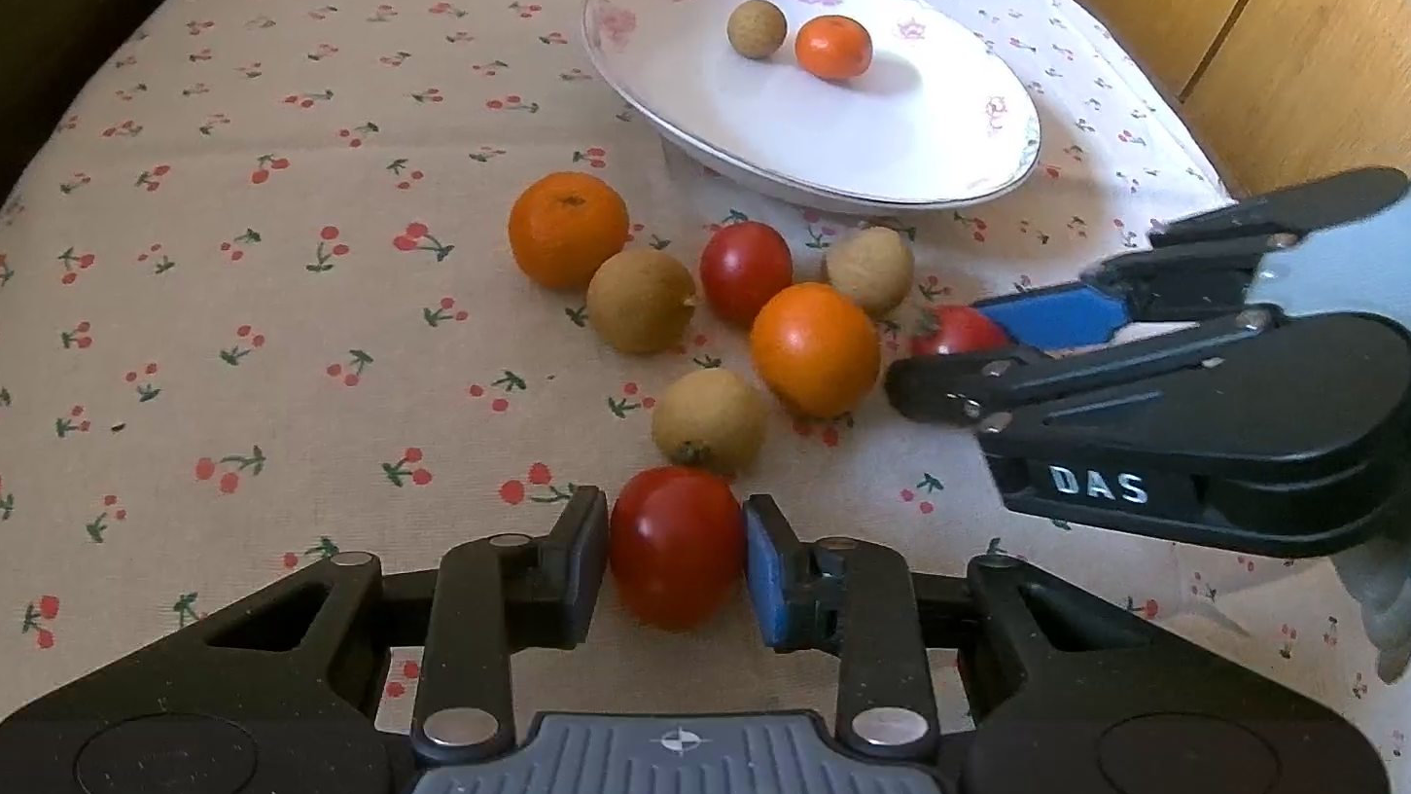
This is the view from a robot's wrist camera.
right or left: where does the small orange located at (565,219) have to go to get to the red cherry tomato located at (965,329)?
right
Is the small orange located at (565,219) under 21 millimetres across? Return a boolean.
false
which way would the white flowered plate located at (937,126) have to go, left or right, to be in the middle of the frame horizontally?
left
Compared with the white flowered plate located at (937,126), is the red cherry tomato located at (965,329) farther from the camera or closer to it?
closer
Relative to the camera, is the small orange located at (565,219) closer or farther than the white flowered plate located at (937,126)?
closer
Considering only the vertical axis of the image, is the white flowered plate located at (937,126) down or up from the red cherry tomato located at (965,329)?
up
